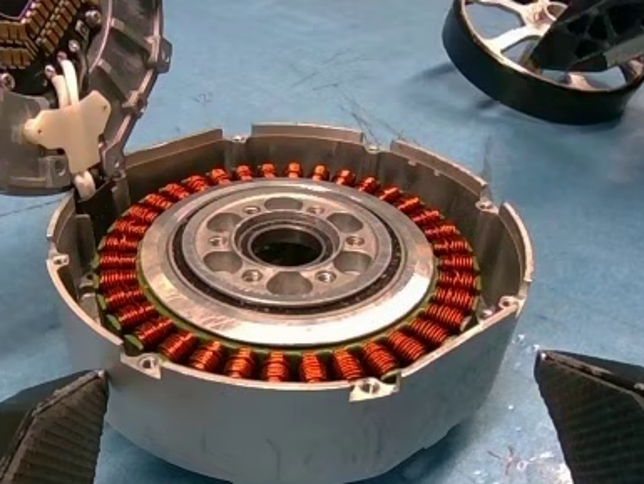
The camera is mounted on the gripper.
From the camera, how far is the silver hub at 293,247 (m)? 0.14m
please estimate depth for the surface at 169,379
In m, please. 0.10m
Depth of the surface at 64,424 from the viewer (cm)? 8cm
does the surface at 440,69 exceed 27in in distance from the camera no
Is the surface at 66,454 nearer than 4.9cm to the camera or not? no
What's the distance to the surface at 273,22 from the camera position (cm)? 33cm
